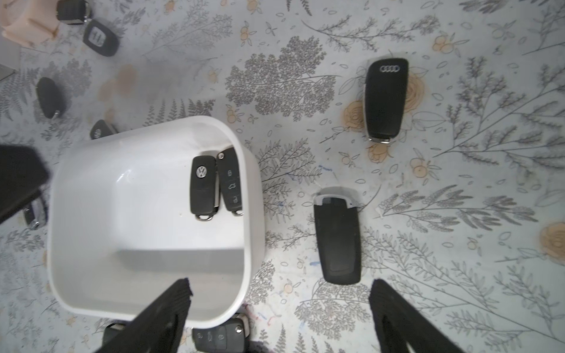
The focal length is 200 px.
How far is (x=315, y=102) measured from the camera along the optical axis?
0.701ft

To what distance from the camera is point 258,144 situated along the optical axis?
22.8 centimetres

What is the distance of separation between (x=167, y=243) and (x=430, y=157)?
301mm

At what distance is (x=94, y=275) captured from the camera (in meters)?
0.233

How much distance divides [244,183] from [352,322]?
0.519 ft

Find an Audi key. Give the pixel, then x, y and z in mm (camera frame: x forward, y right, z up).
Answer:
(385, 99), at (178, 90, 63)

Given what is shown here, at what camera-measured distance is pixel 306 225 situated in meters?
0.206

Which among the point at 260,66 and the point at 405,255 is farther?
the point at 260,66

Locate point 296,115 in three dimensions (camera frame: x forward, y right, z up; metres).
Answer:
(0.218, 0.015, 0.062)

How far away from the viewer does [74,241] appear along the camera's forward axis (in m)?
0.230

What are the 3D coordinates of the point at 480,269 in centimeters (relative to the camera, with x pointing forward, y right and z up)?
(16.6, 16.2, -7.1)

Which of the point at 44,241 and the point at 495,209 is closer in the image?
the point at 495,209

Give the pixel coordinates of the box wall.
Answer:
(253, 214)

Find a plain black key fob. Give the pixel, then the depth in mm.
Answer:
(337, 235), 181 mm

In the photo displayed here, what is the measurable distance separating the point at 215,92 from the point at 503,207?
303 mm

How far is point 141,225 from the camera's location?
26.3cm

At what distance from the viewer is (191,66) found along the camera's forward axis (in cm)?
26.4

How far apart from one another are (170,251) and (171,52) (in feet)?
0.821

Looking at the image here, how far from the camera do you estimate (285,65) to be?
0.227 meters

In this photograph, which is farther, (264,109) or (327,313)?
(264,109)
